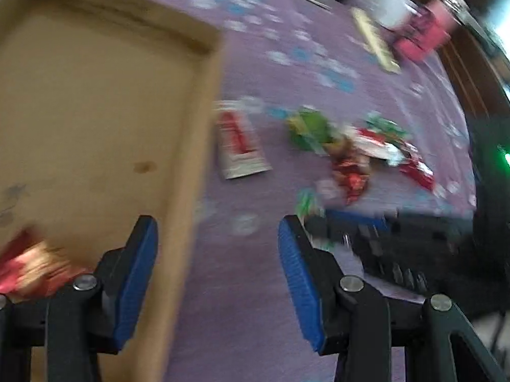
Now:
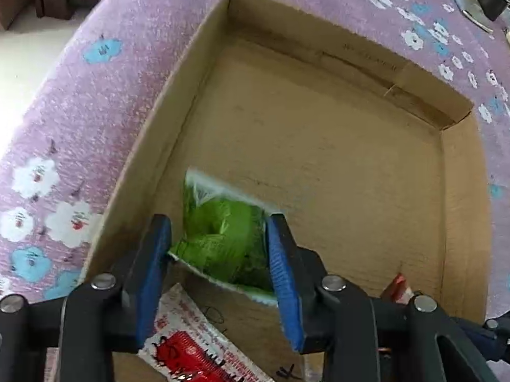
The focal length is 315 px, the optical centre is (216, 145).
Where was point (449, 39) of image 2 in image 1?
[255, 5]
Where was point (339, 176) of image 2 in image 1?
[85, 75]
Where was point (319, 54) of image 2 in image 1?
[93, 6]
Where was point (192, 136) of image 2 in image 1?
out of view
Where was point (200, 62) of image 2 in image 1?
[8, 10]
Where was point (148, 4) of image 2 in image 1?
out of view
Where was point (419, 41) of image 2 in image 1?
[211, 3]
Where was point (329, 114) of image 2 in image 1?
[91, 42]
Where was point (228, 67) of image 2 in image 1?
[31, 17]
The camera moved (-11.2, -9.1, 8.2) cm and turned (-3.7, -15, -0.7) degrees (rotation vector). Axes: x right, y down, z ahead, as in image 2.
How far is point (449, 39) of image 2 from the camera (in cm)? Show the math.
Match in image 1: (255, 5)
Lens distortion: too large to triangulate
Estimated depth ≈ 27.2 cm
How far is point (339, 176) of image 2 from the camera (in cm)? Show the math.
Match in image 1: (85, 75)
Lens distortion: too large to triangulate
Estimated depth ≈ 16.9 cm
